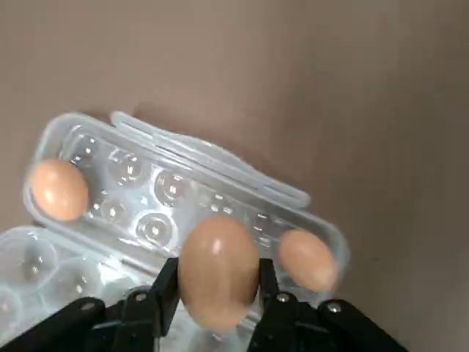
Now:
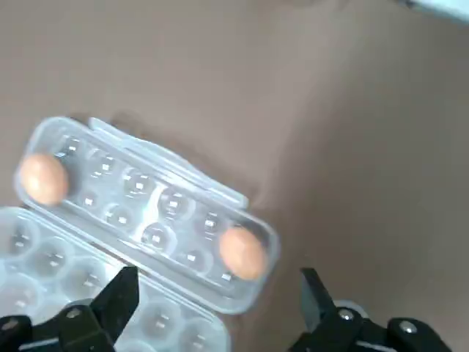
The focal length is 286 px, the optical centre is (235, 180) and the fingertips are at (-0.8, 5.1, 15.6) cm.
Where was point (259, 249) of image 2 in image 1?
[325, 254]
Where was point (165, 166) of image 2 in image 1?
[204, 163]
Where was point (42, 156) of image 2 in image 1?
[55, 162]
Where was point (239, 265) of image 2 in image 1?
[305, 274]
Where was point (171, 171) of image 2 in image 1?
[212, 169]
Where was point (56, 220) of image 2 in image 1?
[76, 237]
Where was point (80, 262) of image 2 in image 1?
[111, 284]
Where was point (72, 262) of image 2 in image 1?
[101, 284]
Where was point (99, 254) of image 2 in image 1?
[131, 272]
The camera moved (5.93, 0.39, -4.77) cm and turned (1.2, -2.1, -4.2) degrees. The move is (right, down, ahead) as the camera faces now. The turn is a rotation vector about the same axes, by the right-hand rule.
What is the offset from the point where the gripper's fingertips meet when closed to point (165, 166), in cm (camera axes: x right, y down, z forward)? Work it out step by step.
Match in image 1: (204, 163)
Lens distortion: small
With the camera's turn undone = (204, 163) rotated by (-1.2, 2.1, 4.2) degrees = (216, 167)
Parallax in x = 216 - 165 = 51 px
Pixels from centre = 216 - 235 = -19 px
Depth = (focal length * move right - pixels from centre * move ahead) / parallax = (286 * 5.93 - (-19) * (-4.77)) / 51 = (1695.98 - 90.63) / 51 = 1605.35 / 51 = 31.5 cm
Right of the camera = (x - centre x) * depth / focal length = (165 - 235) * 31.5 / 286 = -7.7 cm
Down from the camera = (y - centre y) * depth / focal length = (166 - 180) * 31.5 / 286 = -1.5 cm
Offset = (right, down, depth) - fingertips = (-7.7, -1.5, 31.5) - (-0.8, 5.1, 15.6) = (-6.9, -6.6, 15.9) cm
If I closed now, would that point be between the fingertips? no
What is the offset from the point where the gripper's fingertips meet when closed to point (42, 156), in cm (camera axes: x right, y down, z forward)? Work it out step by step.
Match in image 1: (55, 162)
Lens distortion: small
With the camera's turn undone = (55, 162) rotated by (-1.2, 2.1, 4.2) degrees = (71, 156)
Parallax in x = 71 - 42 = 29 px
Pixels from centre = 71 - 235 = -164 px
Depth = (focal length * move right - pixels from centre * move ahead) / parallax = (286 * 5.93 - (-164) * (-4.77)) / 29 = (1695.98 - 782.28) / 29 = 913.7 / 29 = 31.5 cm
Right of the camera: about -21.6 cm
Down from the camera: about -2.6 cm
Offset = (right, down, depth) - fingertips = (-21.6, -2.6, 31.5) - (-0.8, 5.1, 15.6) = (-20.8, -7.7, 15.9) cm
If I closed now, would that point be between the fingertips? no
